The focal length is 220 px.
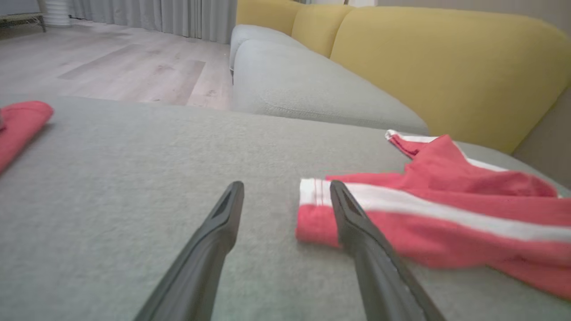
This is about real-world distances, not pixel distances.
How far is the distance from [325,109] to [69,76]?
1.530 meters

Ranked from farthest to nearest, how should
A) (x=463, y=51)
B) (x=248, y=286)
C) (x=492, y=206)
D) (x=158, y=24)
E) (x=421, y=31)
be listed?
(x=158, y=24) → (x=421, y=31) → (x=463, y=51) → (x=492, y=206) → (x=248, y=286)

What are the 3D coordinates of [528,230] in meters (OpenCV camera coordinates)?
(0.188, 0.046, 0.160)

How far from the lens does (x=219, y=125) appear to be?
27.2cm

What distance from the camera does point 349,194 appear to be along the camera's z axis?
0.310 ft

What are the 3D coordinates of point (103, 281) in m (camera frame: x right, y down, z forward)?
(-0.094, 0.057, 0.108)

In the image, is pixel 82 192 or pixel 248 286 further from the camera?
pixel 82 192

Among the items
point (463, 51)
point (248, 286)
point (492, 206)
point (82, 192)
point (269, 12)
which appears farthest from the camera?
point (269, 12)

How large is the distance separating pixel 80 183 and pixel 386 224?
0.221 metres

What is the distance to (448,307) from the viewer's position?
136 mm

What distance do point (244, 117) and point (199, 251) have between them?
0.272 metres

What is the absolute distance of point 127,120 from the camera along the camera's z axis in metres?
0.241

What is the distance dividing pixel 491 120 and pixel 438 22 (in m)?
0.387

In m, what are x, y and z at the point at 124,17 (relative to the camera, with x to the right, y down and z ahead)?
(-2.094, -1.990, 2.687)

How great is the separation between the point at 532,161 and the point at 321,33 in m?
1.454

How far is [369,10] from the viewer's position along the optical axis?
113.9 cm

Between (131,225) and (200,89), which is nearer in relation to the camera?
(131,225)

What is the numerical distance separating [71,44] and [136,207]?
2462mm

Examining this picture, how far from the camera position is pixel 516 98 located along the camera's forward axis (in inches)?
22.24

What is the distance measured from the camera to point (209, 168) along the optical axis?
0.636ft

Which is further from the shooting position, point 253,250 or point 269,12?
point 269,12

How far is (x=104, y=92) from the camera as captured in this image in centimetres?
109.5

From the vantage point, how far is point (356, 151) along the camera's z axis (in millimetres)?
280
